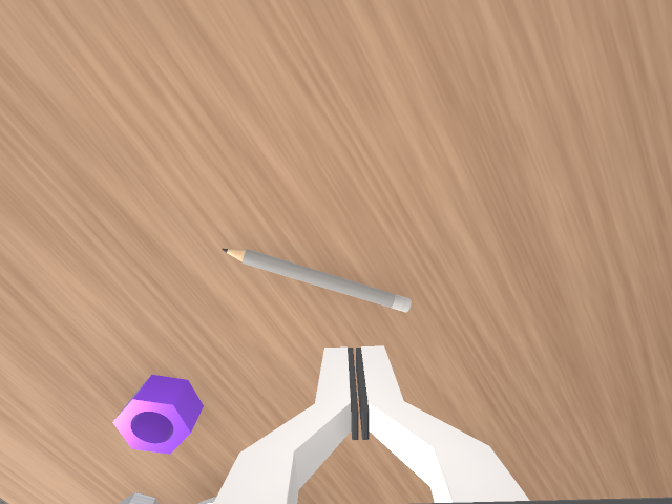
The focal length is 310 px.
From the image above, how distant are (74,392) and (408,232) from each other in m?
0.230

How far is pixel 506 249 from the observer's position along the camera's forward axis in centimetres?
17.4

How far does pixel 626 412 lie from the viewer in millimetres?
215

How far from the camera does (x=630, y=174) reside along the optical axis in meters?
0.162

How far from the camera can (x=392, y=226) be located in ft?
0.551

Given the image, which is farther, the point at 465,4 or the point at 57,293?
the point at 57,293

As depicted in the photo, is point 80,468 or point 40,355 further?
point 80,468

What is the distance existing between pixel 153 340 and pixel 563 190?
245 millimetres

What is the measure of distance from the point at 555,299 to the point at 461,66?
5.55 inches

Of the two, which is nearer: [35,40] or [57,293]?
[35,40]

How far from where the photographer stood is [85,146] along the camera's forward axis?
0.151 meters

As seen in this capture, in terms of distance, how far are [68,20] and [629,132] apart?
0.871ft

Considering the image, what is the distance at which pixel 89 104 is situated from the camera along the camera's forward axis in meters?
0.145

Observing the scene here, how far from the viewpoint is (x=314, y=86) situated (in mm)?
145

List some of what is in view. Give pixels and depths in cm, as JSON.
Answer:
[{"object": "pen", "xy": [320, 278], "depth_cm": 16.8}, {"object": "nut", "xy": [154, 425], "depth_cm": 19.6}]

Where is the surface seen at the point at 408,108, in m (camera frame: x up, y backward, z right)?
(0.069, -0.149, 0.035)

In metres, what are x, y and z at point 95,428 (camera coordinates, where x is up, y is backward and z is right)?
(-0.118, -0.208, -0.160)

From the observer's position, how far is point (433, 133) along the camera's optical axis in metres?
0.153
